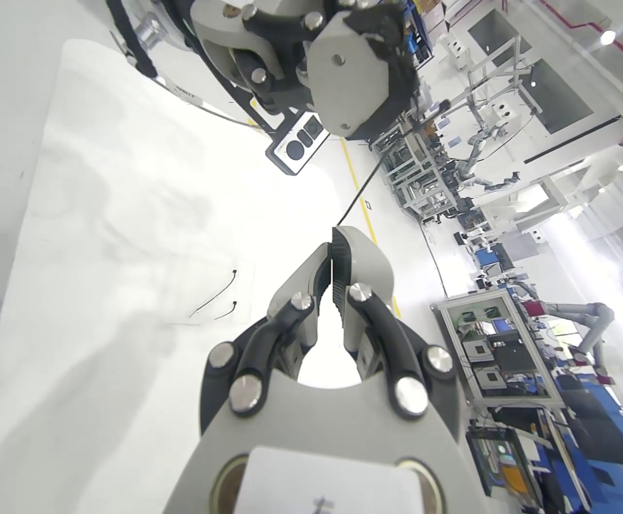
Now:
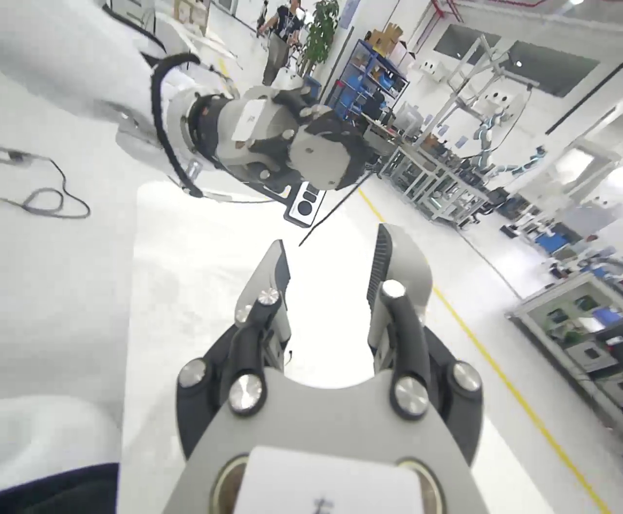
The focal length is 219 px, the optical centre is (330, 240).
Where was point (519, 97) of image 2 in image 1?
[518, 118]
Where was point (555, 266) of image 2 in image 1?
[481, 277]
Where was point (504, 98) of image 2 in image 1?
[507, 113]
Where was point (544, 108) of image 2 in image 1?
[533, 138]
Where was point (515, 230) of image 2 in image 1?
[464, 239]
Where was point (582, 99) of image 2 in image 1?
[566, 141]
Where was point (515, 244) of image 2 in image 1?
[460, 251]
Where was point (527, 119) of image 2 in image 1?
[516, 142]
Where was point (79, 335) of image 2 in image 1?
out of view
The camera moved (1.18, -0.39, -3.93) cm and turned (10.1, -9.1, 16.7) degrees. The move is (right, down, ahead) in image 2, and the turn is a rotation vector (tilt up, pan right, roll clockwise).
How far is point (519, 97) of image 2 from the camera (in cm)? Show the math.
Match in image 1: (518, 118)
Lens distortion: small
With the camera's turn undone = (518, 118) rotated by (-10.1, 9.1, -16.7) degrees = (520, 97)
Shift in x = 520 - 519 = 1 px, too small to triangulate
Depth ≈ 348.3 cm
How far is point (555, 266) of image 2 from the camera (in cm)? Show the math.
Match in image 1: (481, 277)
Lens distortion: small
With the camera's turn undone = (481, 277) rotated by (-10.1, 9.1, -16.7) degrees = (556, 266)
Shift in x = 556 - 555 = 1 px, too small to triangulate
Depth ≈ 433.1 cm
